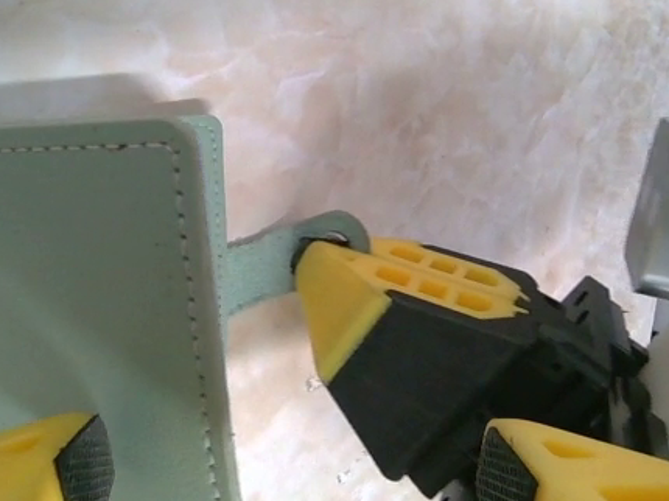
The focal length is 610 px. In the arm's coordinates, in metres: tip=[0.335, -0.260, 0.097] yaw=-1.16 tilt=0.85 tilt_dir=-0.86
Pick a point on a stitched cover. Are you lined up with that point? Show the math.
Stitched cover: at (36, 296)
Going straight down, the gripper lands at: (47, 311)
Offset right in the picture ≈ -0.021 m
Offset up in the picture ≈ 0.020 m
Picture right, in the arm's axes = (cos(yaw), sin(yaw)) = (cos(-1.16), sin(-1.16)) = (0.399, -0.917)
Picture up, in the arm's axes = (-sin(yaw), cos(yaw)) = (0.917, 0.399)
Move = offset right × picture right + offset up × picture up = -0.021 × (0.399, -0.917) + 0.020 × (0.917, 0.399) = (0.010, 0.027) m
Goal = tip + move = (0.335, -0.260) + (0.010, 0.027) = (0.345, -0.233) m
Length of the move = √(0.010² + 0.027²) = 0.029 m
Lined up (within 0.02 m)? 0.029 ≥ 0.02, so no
